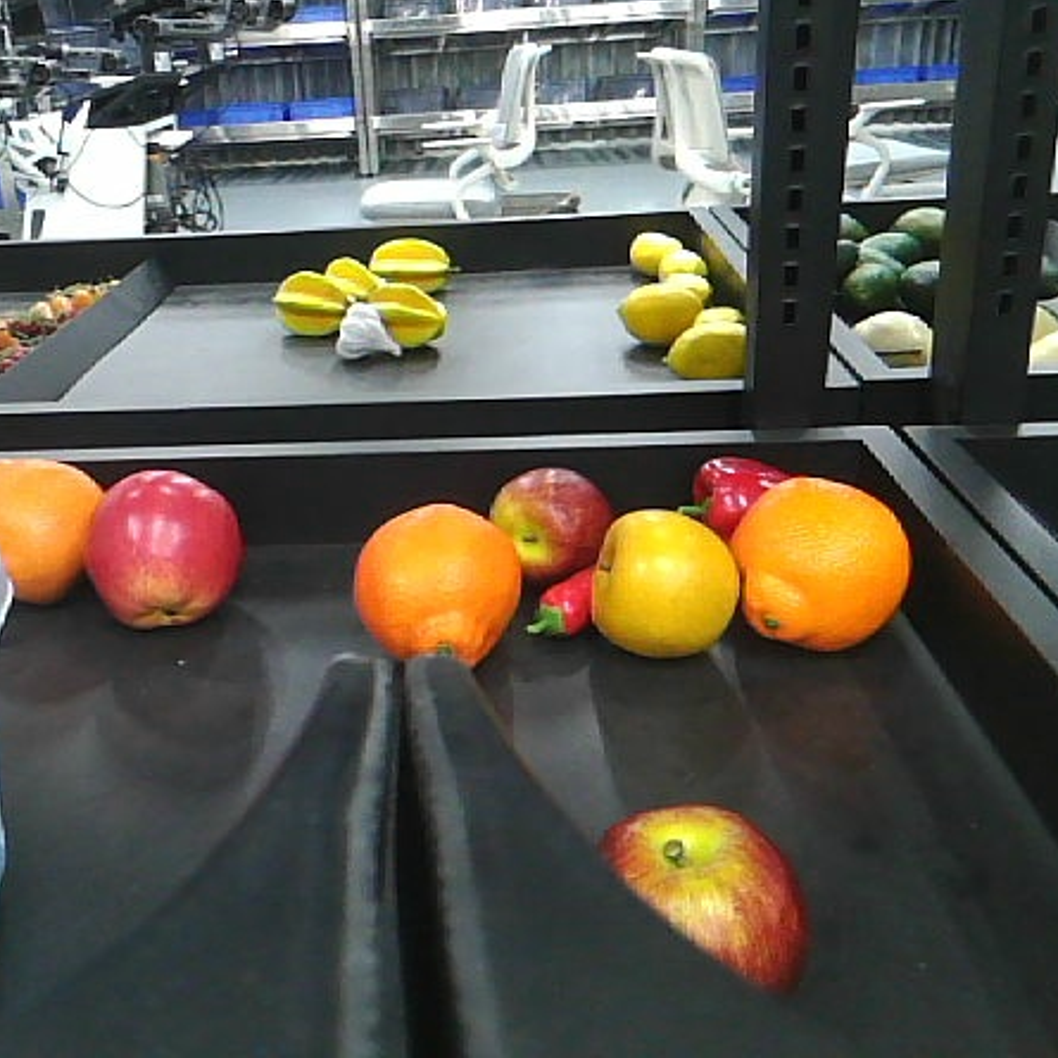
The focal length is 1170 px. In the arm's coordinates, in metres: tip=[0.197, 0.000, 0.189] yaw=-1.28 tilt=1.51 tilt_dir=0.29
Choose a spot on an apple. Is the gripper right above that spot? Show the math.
Apple: at (709, 888)
Where the gripper would land: below the picture
Gap right in the picture: about 0.095 m
Gap up in the picture: about 0.205 m
Picture right, in the arm's axes = (cos(yaw), sin(yaw)) = (cos(-1.28), sin(-1.28)) = (0.287, -0.958)
Picture up, in the arm's axes = (-sin(yaw), cos(yaw)) = (0.958, 0.287)
Move = gap right * picture right + gap up * picture up = 0.095 * (0.287, -0.958) + 0.205 * (0.958, 0.287) = (0.224, -0.032) m
New position = tip + move = (0.197, 0.000) + (0.224, -0.032) = (0.421, -0.032) m
Distance to move = sqrt(0.224^2 + (-0.032)^2) = 0.226 m
Lined up (within 0.02 m)? 0.226 >= 0.02, so no
